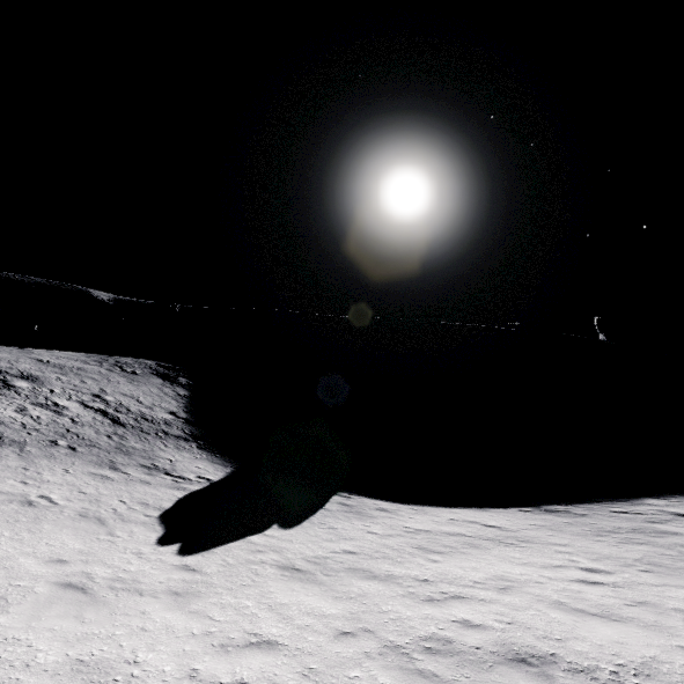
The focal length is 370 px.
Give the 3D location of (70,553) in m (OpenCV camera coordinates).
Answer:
(-5.67, 4.45, 7.75)

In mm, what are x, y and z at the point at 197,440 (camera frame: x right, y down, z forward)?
(-8151, 5632, 20958)

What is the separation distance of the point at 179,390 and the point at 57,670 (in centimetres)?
2792

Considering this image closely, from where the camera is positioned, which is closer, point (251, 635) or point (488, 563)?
point (251, 635)

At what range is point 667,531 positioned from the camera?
12.7m

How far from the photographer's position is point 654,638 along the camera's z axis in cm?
620

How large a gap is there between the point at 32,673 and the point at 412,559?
7927mm

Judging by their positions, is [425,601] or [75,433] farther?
[75,433]

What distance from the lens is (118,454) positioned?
53.4 ft

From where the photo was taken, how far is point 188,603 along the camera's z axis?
6530 millimetres

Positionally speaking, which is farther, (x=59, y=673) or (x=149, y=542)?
(x=149, y=542)

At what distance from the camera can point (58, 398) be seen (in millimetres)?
21520

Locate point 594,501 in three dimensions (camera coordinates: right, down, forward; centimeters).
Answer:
(1135, 724, 1631)

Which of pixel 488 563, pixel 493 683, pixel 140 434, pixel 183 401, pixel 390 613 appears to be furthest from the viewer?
pixel 183 401

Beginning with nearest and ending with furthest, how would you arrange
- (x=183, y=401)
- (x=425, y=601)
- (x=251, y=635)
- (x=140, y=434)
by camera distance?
(x=251, y=635) → (x=425, y=601) → (x=140, y=434) → (x=183, y=401)

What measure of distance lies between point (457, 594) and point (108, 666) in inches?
250

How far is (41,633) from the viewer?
16.9 ft

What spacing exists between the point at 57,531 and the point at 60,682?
18.6ft

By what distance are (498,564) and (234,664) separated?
749 cm

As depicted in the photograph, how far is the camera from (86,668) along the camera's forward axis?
455 centimetres

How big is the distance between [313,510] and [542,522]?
28.4 ft

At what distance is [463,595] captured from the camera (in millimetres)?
7669

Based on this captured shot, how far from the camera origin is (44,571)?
6872mm
